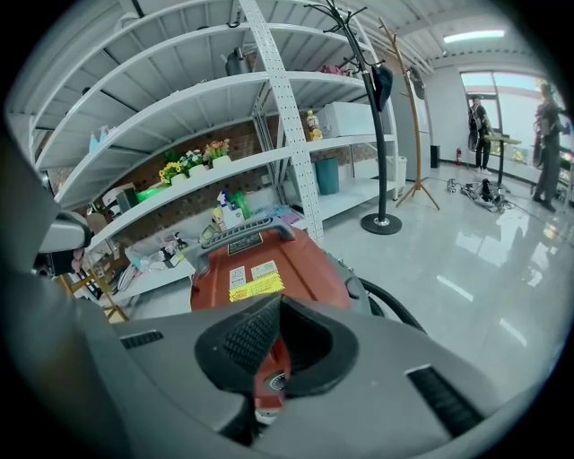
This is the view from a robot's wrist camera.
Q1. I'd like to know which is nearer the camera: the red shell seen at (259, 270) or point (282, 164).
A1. the red shell seen at (259, 270)

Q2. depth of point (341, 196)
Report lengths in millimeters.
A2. 1015 millimetres

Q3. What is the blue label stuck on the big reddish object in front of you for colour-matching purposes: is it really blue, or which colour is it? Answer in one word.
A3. Yellow

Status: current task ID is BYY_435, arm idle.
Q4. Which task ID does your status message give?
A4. The status message gives the task ID BYY_435.

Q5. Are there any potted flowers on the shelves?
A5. Yes, there are potted flowers on one of the shelves.

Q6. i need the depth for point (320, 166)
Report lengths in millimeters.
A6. 994 millimetres

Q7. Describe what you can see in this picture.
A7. A fisheye view shows a gripper in front of a reddish object with a handle and a yellow label, with white metal shelves holding flowers and other items, coat stands, and people standing in a bright room with a shiny floor.

